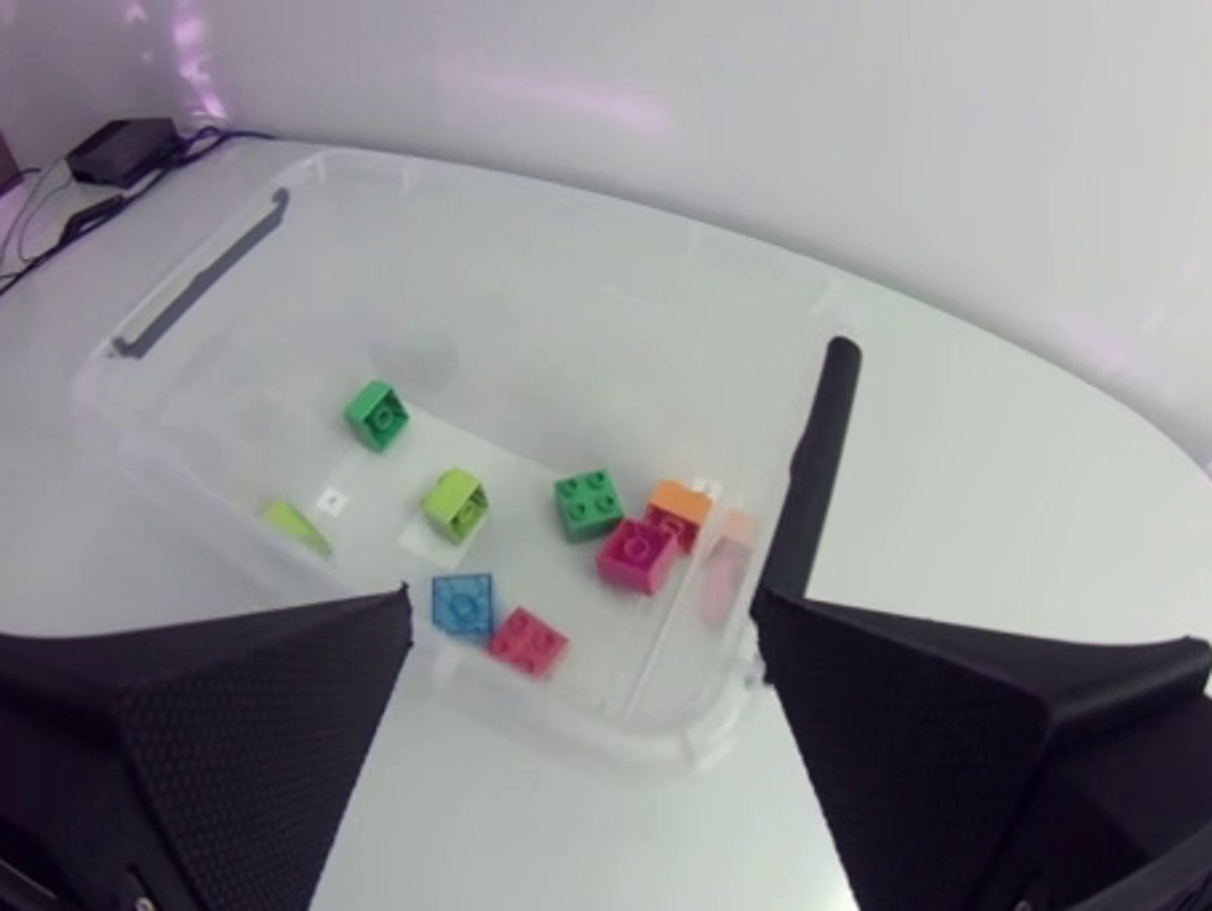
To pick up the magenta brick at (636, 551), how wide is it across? approximately 3.7 cm
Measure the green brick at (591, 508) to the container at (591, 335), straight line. approximately 9.9 cm
